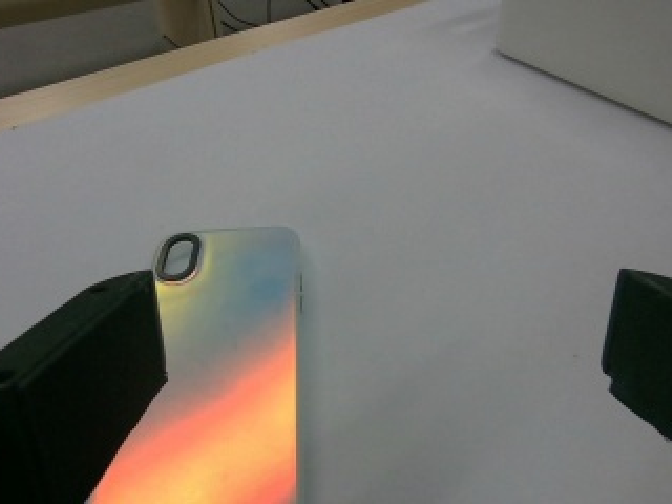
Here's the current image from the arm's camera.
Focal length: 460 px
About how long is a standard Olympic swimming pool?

50 metres

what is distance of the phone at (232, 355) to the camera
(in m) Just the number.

0.198

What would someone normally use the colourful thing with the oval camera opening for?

protecting a phone

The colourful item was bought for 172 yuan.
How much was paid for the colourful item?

It cost 172 yuan.

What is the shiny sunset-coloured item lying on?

a pale, flat tabletop

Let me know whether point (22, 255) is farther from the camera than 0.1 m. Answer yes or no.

yes

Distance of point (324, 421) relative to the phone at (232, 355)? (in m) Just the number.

0.049

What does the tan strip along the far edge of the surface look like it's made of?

wood

